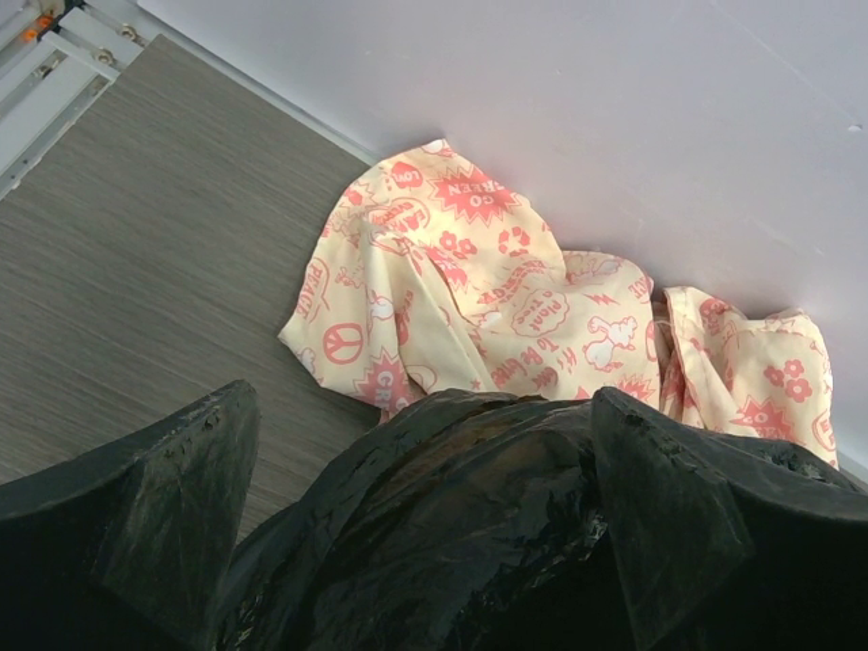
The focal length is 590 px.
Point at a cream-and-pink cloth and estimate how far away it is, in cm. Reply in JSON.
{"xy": [450, 304], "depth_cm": 39.3}
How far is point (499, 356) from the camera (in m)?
0.388
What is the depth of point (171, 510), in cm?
9.9
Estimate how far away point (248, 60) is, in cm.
44.2
